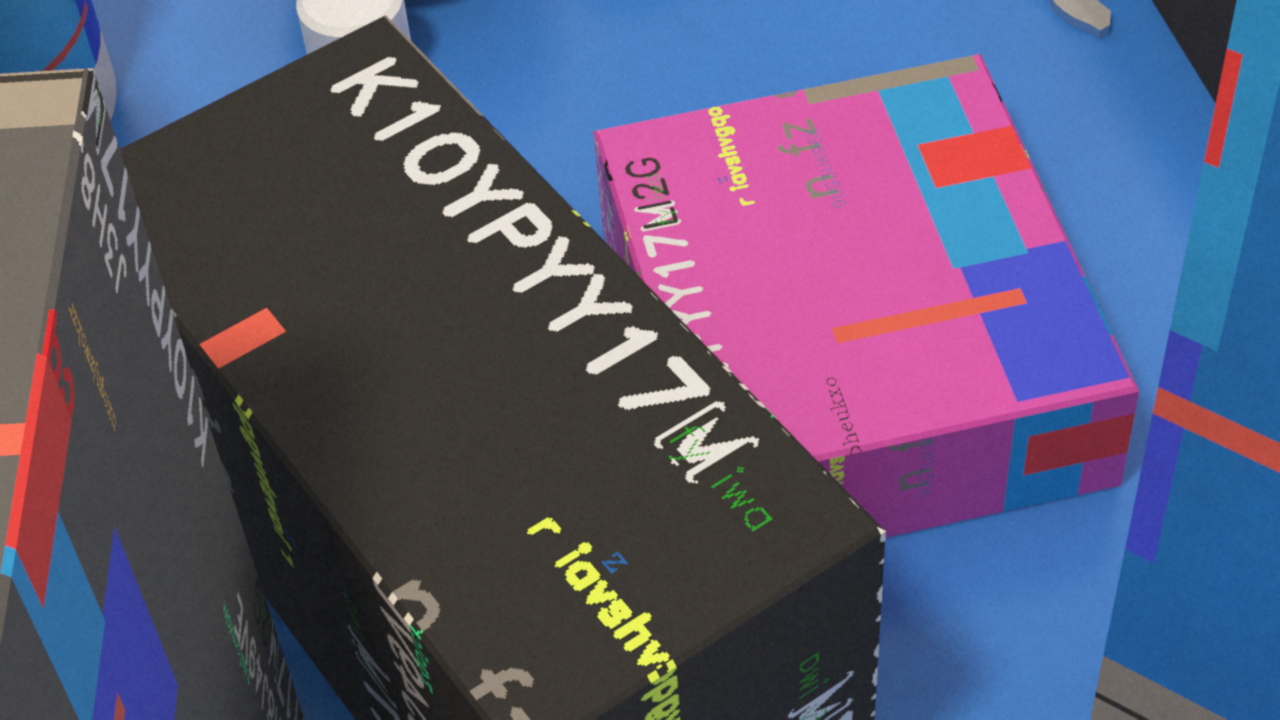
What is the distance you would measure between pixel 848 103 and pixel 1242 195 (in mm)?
202

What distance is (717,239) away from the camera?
41.7cm

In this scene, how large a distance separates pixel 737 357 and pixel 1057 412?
55 mm

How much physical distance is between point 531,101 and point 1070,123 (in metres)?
0.11

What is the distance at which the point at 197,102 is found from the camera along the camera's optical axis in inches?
19.20

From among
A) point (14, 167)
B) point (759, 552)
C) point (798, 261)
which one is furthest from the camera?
point (798, 261)

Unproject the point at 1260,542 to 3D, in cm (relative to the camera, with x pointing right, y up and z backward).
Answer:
(7.5, -2.2, -27.7)

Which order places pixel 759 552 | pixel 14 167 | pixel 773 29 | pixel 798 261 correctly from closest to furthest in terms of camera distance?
pixel 14 167, pixel 759 552, pixel 798 261, pixel 773 29

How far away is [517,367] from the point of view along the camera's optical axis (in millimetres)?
339

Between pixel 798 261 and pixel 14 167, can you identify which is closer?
pixel 14 167

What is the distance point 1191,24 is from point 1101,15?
0.02 meters

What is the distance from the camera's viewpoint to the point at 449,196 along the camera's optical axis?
0.36 meters

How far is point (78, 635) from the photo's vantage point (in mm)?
239

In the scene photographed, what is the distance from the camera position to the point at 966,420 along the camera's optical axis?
38.9 cm

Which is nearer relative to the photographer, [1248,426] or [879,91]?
[1248,426]

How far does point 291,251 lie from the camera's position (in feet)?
1.17

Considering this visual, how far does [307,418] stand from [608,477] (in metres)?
0.05

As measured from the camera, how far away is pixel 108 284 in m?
0.26

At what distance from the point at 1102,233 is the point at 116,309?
242mm

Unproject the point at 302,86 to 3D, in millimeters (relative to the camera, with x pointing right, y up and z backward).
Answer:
(-55, 45, -379)

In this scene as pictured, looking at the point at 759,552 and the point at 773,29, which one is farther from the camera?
the point at 773,29

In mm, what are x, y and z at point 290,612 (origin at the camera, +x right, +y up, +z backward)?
(-60, -43, -392)

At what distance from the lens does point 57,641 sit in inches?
9.10
